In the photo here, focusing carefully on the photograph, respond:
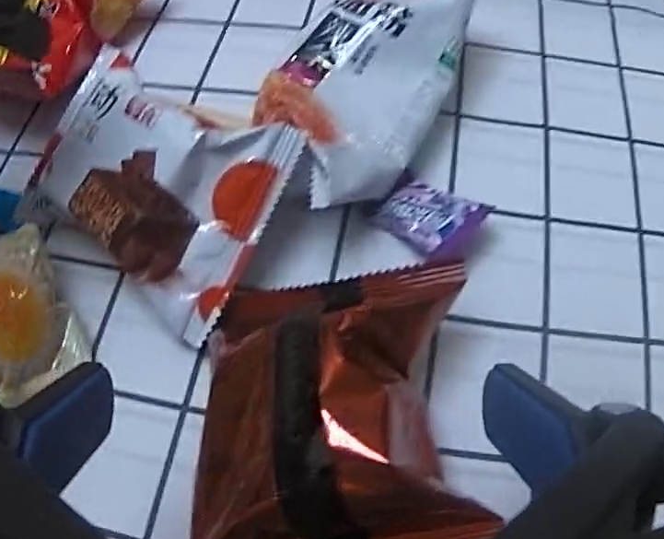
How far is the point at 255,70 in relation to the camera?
0.977 feet

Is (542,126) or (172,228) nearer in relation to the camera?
(172,228)

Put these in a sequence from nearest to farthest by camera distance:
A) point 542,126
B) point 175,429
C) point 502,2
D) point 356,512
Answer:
point 356,512 → point 175,429 → point 542,126 → point 502,2

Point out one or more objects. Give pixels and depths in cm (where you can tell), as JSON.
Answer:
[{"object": "copper-red snack packet", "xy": [326, 414]}, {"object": "small purple candy", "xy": [428, 216], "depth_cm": 23.9}, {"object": "white packet", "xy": [381, 82], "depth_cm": 25.3}, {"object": "clear jelly cup", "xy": [5, 322]}]

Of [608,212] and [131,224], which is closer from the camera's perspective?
[131,224]

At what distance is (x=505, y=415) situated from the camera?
118 mm

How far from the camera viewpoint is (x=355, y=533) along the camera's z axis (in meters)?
0.129

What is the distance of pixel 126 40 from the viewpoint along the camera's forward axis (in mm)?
313

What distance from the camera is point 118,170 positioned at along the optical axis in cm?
22.3

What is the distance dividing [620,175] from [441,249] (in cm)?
9.1

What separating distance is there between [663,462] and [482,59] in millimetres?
248

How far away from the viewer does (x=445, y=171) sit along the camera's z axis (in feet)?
0.864

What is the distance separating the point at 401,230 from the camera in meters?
0.243

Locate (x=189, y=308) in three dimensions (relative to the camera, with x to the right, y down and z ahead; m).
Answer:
(-0.047, 0.013, 0.222)

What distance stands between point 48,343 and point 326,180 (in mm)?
106

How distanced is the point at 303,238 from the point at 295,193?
18 millimetres

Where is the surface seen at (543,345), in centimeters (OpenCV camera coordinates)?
(7.2, 2.6, 22.5)

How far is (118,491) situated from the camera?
0.666 feet
